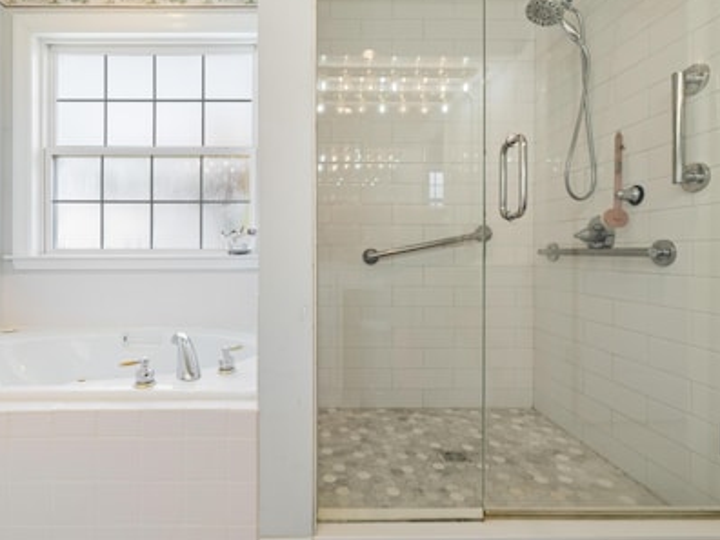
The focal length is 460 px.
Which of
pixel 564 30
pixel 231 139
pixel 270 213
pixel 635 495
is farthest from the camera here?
pixel 231 139

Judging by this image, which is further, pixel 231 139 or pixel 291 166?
pixel 231 139

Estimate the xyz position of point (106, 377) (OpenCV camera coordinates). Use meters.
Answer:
(-1.11, 0.46, 1.90)

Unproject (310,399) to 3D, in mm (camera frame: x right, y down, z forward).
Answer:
(-133, 323, 1153)

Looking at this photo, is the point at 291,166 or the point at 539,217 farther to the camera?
the point at 539,217

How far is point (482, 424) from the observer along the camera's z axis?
1762mm

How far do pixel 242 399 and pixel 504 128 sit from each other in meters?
1.54

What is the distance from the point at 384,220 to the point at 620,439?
1.17m

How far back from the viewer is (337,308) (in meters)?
1.94

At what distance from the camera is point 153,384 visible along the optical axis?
119 cm

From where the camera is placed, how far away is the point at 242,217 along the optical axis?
7.61 ft

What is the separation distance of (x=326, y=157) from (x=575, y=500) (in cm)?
148

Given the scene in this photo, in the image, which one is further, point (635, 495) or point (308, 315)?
point (635, 495)

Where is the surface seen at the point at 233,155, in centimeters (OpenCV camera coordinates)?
(-66, -59, 230)

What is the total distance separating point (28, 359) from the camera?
182 centimetres

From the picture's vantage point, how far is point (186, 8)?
7.01 feet

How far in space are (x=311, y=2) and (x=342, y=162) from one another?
890 mm

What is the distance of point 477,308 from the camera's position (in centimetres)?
188

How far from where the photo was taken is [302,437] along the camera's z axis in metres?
1.15

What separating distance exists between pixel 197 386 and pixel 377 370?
95cm

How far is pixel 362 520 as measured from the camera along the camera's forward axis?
1.24 m

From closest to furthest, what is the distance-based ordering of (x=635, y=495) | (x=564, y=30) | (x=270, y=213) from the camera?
(x=270, y=213), (x=635, y=495), (x=564, y=30)

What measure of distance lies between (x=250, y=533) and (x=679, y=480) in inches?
49.3
